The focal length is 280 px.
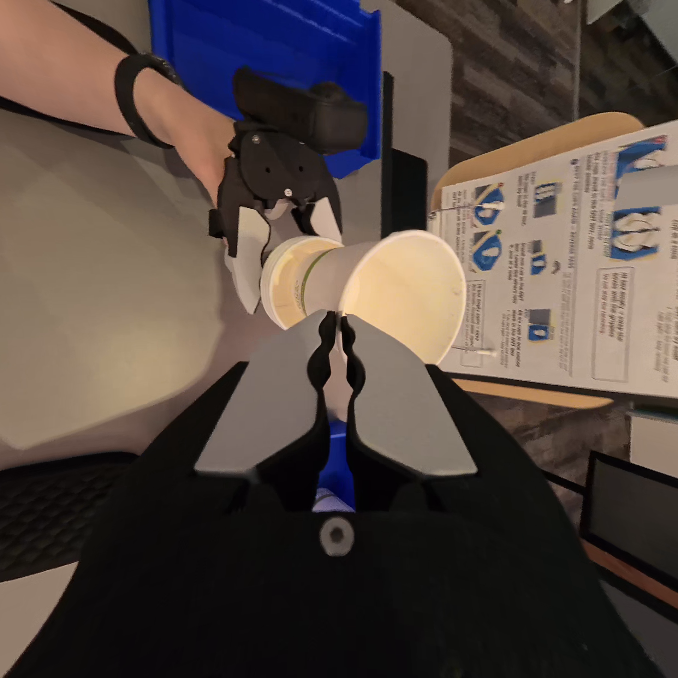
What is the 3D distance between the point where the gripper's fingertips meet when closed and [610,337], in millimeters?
357

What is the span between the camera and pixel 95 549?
0.164 feet

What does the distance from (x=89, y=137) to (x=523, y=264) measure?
57.5 cm

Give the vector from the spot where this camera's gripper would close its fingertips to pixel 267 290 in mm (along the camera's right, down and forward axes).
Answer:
(-57, -29, 85)

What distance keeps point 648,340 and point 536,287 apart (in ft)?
0.395

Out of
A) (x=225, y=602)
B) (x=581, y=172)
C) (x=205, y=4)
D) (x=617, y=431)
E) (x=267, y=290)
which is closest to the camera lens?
(x=225, y=602)

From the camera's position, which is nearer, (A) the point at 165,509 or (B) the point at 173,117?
(A) the point at 165,509

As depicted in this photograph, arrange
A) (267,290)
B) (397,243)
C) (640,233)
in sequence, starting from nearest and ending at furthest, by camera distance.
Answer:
(397,243) → (267,290) → (640,233)

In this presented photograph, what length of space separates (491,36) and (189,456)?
271.2cm

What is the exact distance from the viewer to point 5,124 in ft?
1.053

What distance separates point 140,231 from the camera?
0.383 m

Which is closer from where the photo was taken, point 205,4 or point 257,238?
point 257,238

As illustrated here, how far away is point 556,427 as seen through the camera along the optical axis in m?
2.284

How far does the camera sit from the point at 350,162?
1.478 ft

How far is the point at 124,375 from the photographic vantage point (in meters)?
0.382

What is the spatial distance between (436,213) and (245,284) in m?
0.327

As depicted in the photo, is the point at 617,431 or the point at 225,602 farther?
the point at 617,431

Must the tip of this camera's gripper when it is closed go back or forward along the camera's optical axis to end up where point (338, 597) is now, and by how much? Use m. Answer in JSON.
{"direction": "back", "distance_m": 0.101}

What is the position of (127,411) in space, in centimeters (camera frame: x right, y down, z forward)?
(-28.7, 9.9, 38.5)

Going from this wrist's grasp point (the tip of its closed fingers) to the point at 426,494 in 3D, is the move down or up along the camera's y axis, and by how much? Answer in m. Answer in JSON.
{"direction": "down", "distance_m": 0.043}

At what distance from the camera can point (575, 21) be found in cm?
220.3

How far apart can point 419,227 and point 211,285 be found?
43.5 cm

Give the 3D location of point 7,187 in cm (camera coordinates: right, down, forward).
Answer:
(-37.8, -17.3, 32.4)

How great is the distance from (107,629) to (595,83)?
388.5 centimetres

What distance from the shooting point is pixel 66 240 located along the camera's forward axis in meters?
0.349

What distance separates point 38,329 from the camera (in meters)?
0.341

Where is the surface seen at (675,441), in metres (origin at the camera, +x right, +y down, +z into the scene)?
(3.155, 0.958, 2.665)
